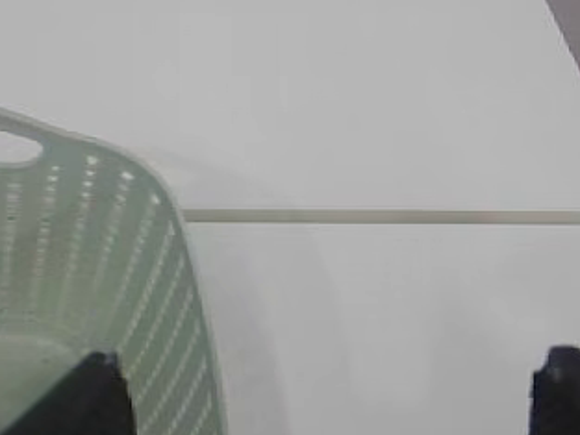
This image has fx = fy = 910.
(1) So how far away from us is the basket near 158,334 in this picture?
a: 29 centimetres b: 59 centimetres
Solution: a
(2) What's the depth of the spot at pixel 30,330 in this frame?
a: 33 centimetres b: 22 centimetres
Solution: a
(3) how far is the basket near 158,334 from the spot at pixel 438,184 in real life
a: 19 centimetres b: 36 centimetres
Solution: a
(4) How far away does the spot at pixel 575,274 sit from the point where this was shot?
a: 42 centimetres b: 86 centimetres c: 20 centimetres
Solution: a
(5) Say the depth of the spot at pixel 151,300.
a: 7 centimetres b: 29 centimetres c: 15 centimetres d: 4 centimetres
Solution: b
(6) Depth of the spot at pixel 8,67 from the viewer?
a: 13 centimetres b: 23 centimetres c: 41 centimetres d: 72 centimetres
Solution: c
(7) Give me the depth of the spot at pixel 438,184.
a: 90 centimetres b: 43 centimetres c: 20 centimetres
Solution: b
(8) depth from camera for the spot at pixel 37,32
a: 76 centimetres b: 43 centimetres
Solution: b
